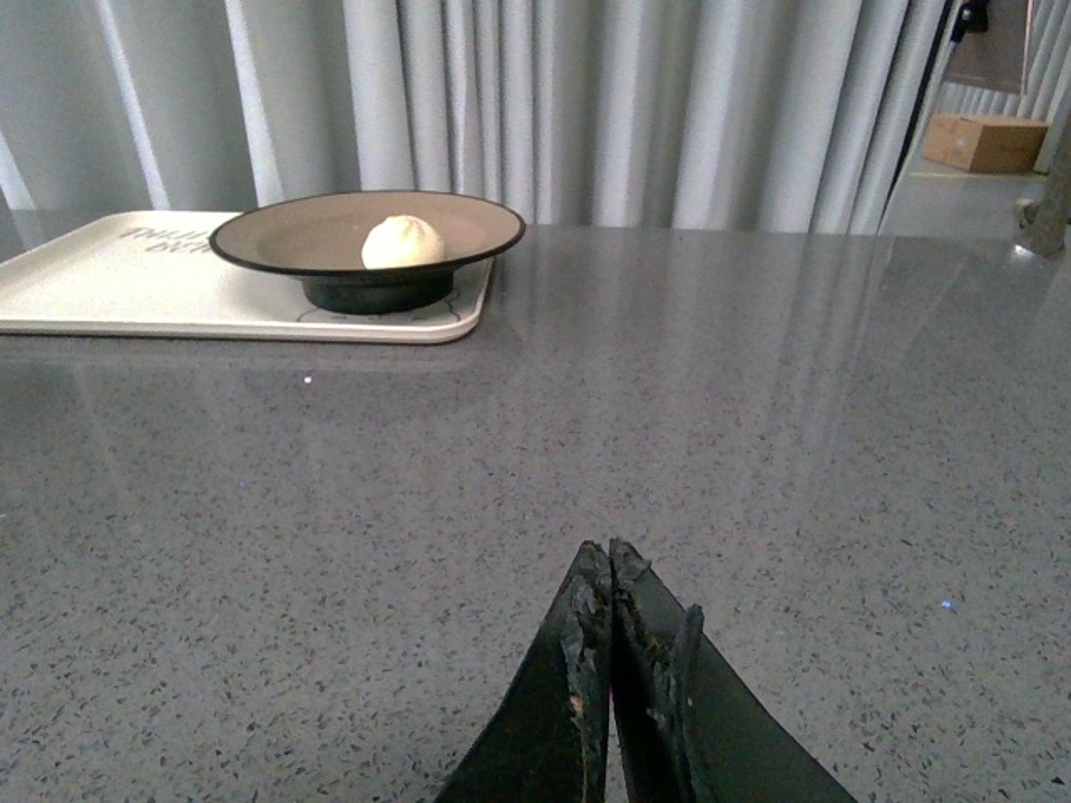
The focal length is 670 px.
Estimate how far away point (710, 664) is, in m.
0.072
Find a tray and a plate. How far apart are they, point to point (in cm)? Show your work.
Tray: pixel (139, 275), depth ≈ 54.3 cm
Plate: pixel (307, 238), depth ≈ 53.9 cm
Offset in the image plane ≈ 14.3 cm
Depth offset = 54.3 - 53.9 = 0.4 cm
Straight-line distance = sqrt(offset in the image plane^2 + depth offset^2) = sqrt(14.3^2 + 0.4^2) = 14.3 cm
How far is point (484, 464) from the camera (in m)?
0.323
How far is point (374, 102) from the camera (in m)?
0.645
